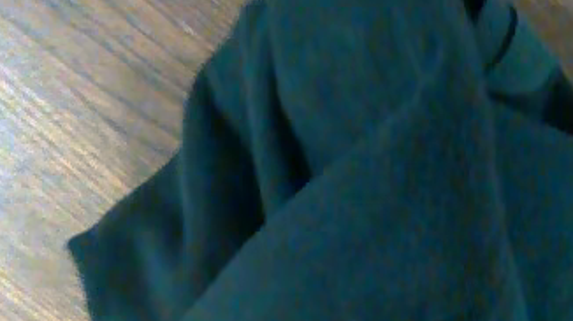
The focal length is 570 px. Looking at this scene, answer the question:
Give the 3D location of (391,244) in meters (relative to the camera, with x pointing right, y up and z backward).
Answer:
(0.019, -0.015, -0.101)

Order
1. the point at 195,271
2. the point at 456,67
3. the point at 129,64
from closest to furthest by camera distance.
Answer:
the point at 456,67, the point at 195,271, the point at 129,64

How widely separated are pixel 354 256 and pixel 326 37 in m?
0.041

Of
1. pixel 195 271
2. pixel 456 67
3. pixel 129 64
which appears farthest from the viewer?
pixel 129 64

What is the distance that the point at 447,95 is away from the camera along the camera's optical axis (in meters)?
0.100

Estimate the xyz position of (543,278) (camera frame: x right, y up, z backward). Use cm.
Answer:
(6.1, -2.8, -12.7)

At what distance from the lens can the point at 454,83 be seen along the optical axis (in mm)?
100

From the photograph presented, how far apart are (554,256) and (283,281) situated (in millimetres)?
67

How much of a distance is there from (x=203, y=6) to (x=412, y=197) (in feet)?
0.311

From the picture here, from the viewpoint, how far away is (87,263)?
0.447ft

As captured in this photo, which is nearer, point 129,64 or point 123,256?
point 123,256

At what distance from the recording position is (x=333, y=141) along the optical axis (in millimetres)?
109

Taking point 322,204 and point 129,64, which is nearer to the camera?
point 322,204

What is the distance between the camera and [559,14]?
0.544 feet

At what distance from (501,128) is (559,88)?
26 mm

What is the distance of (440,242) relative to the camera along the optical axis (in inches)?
3.95

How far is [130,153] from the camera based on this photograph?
170 mm

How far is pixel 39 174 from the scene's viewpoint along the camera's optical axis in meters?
0.171

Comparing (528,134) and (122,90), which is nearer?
(528,134)

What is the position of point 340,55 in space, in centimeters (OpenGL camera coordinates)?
(1.0, 1.9, -10.8)

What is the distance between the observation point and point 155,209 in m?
0.137

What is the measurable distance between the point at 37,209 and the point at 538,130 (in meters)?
0.139

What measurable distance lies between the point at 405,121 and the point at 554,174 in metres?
0.050
